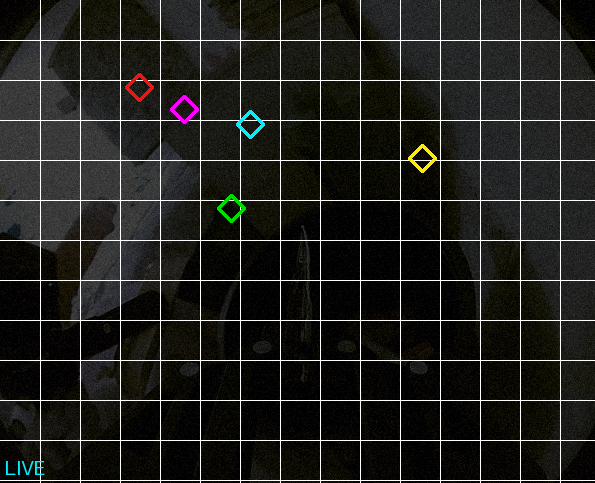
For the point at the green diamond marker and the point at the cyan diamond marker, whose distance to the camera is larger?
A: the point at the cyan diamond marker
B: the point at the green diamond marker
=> B
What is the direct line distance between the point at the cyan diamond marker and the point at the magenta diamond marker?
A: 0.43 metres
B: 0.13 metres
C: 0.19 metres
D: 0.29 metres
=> C
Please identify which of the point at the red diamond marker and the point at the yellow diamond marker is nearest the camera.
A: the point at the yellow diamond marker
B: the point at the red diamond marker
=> A
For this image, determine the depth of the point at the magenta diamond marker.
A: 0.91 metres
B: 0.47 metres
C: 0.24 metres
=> B
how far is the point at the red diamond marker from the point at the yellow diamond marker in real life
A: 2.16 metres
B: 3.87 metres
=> A
